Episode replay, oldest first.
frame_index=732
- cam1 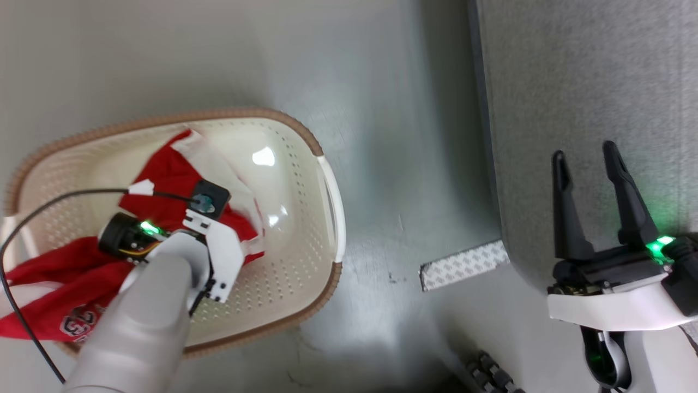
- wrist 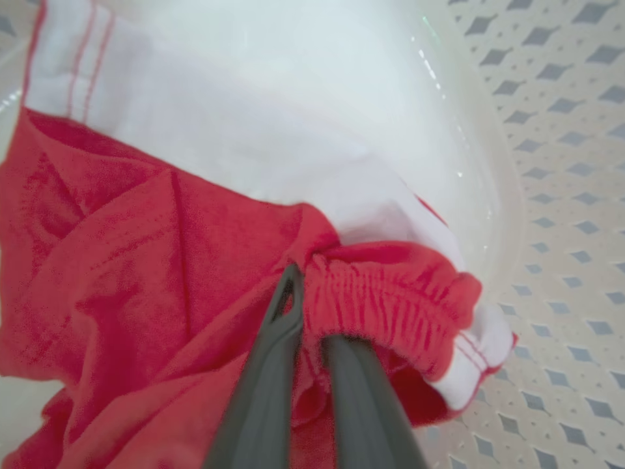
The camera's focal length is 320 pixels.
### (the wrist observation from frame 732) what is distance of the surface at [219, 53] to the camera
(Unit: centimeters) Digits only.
12.1

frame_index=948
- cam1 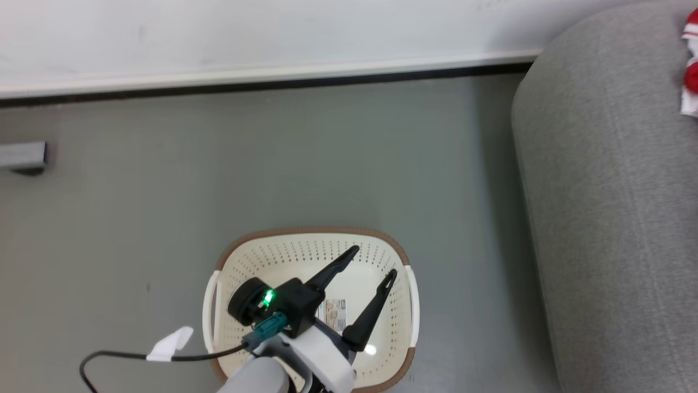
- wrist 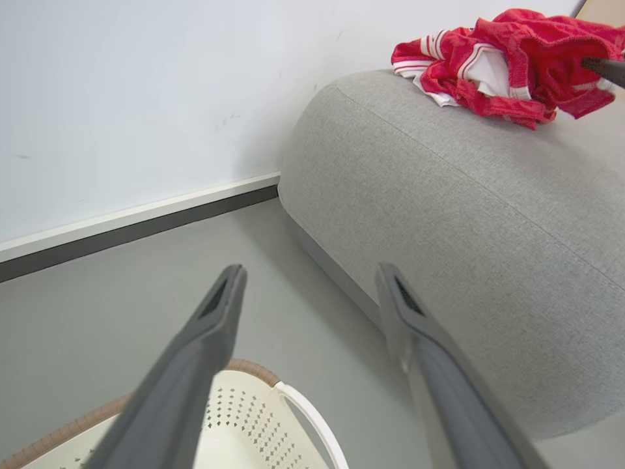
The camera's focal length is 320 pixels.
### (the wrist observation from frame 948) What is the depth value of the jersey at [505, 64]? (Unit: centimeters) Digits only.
39.5

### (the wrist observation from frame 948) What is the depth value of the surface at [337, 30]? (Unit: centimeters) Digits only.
58.3

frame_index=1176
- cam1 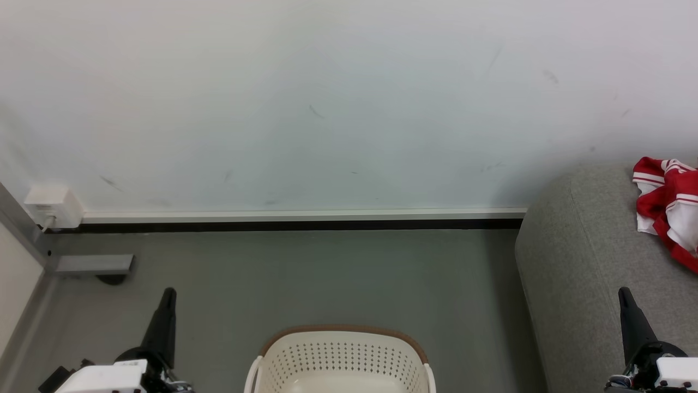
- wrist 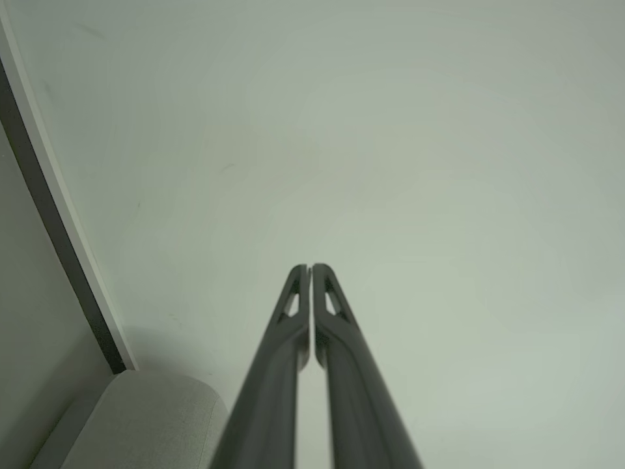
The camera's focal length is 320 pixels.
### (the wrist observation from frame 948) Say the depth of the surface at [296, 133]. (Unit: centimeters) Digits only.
51.3

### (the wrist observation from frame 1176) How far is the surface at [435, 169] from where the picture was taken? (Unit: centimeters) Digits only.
56.6

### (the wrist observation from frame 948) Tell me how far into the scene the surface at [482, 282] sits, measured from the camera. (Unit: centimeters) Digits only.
35.0

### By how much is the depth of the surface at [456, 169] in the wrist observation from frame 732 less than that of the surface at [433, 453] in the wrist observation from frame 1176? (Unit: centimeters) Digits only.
86.5

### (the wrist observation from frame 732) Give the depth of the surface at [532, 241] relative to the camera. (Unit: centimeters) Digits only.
13.1

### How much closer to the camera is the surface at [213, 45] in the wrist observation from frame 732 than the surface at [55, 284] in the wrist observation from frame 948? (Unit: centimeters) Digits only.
35.5

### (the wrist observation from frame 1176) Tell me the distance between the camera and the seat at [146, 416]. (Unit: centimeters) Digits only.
55.9

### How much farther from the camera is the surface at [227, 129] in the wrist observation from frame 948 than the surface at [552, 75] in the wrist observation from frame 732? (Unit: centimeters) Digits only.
46.6

